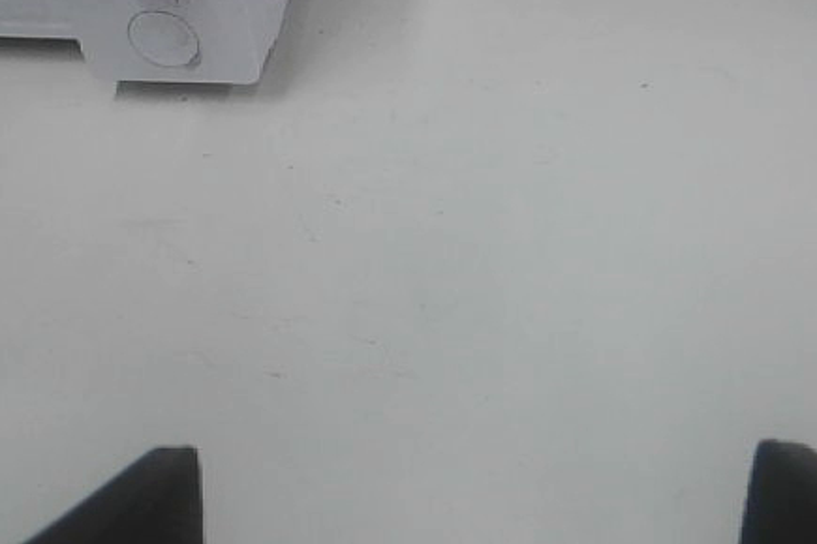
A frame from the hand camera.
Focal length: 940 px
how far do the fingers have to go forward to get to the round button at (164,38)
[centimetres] 41.1 cm
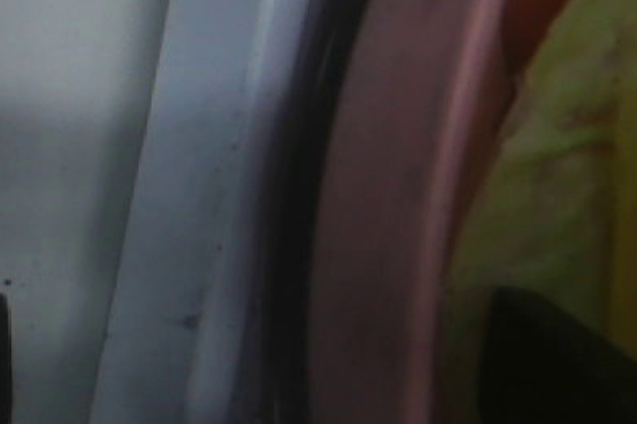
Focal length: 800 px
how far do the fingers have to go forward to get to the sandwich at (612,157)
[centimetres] 0.8 cm
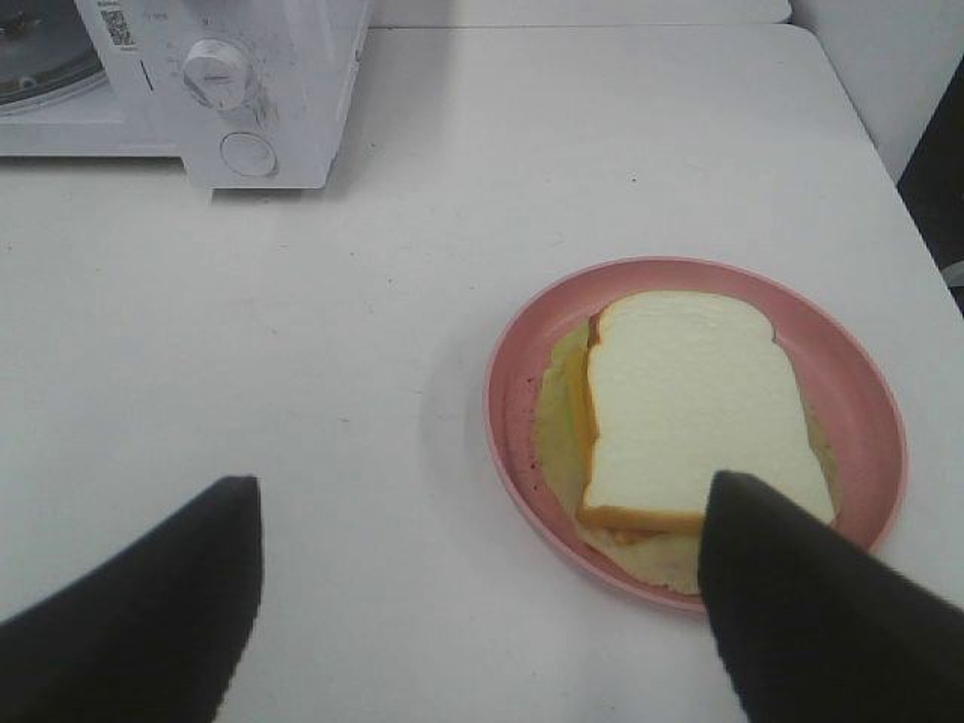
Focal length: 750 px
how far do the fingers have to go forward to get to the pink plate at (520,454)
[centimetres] 24.5 cm
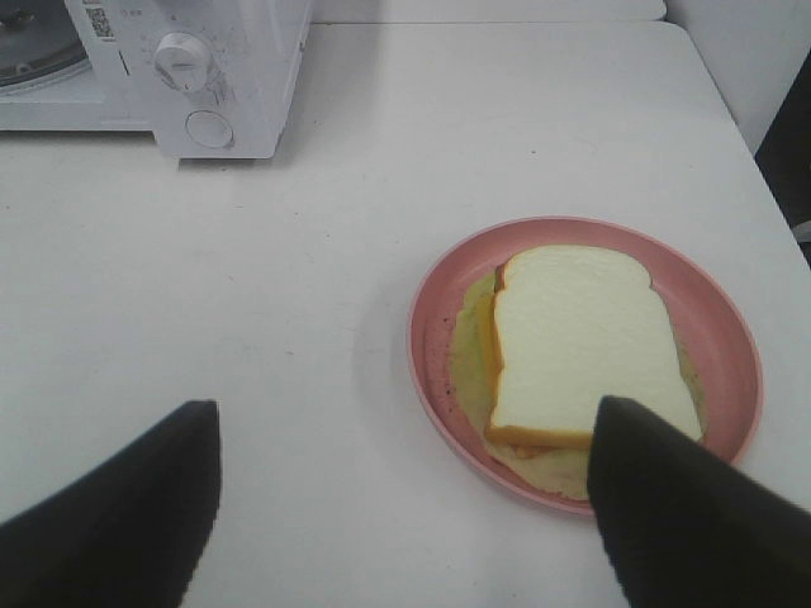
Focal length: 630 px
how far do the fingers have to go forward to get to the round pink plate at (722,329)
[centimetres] 26.2 cm
